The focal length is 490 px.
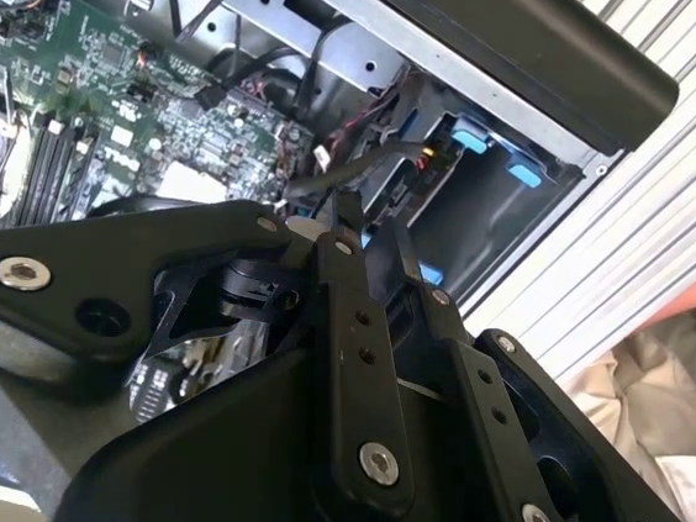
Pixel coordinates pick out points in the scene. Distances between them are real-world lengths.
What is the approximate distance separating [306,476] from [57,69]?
356 mm

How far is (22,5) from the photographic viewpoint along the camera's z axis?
0.29 metres

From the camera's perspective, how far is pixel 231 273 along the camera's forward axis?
0.10 m

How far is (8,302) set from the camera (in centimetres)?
6.2

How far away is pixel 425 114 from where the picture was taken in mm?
229

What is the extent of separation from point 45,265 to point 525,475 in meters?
0.08

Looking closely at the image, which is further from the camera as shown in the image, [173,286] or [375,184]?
[375,184]

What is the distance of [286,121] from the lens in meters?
0.35

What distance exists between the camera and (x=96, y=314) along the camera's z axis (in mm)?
70

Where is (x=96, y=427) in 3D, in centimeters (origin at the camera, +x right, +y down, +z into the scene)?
(-3.3, 2.2, 6.4)

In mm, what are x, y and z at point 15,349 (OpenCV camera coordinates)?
(-43, 11, 62)

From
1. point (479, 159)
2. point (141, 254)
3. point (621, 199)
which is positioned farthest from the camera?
point (621, 199)

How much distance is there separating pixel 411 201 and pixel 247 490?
0.19 metres

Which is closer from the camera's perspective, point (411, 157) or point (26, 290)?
point (26, 290)

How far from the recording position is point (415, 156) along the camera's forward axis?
21.7 cm

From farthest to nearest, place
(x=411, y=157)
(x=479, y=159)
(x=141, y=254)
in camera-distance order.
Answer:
(x=479, y=159)
(x=411, y=157)
(x=141, y=254)

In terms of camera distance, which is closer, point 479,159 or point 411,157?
point 411,157

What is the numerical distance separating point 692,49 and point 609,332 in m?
0.28

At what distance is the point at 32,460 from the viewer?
0.06 meters

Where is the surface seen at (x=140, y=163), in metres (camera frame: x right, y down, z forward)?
(-0.156, -0.073, 0.363)

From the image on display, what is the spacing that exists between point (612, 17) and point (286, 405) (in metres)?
0.37

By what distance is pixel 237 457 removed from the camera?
6.4cm

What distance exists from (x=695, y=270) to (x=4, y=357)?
0.54m
